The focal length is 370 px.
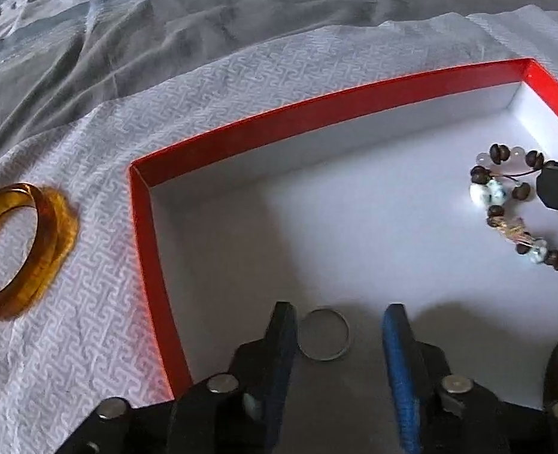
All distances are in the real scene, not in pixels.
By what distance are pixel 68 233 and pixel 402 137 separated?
16.7 cm

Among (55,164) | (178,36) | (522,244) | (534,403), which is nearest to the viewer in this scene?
(534,403)

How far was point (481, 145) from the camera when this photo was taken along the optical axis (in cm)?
16.8

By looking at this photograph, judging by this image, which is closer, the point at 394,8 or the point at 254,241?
the point at 254,241

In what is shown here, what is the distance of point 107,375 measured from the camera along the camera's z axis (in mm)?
122

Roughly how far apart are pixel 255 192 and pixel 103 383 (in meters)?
0.100

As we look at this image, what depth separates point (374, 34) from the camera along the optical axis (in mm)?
220

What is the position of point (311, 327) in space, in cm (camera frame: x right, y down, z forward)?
(1.1, 3.7, 13.1)

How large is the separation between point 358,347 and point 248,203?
73mm

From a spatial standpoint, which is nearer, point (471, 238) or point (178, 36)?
point (471, 238)

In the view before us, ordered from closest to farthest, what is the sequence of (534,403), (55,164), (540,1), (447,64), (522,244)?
(534,403) → (522,244) → (55,164) → (447,64) → (540,1)

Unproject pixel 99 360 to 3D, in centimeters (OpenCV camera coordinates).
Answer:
(-7.2, 5.1, 12.5)

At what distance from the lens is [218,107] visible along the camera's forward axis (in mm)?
192

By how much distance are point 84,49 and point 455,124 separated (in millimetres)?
286

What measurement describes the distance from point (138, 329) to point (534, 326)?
0.517 ft

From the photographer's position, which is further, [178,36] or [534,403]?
[178,36]

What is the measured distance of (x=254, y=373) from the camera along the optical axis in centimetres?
8.5

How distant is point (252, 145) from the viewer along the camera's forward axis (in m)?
0.143

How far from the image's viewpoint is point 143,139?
0.184m

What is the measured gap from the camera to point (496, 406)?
62mm

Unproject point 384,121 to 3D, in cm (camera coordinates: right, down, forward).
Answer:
(4.7, -4.7, 15.6)

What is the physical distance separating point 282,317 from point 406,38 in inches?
8.24

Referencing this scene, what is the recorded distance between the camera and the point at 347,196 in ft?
0.511
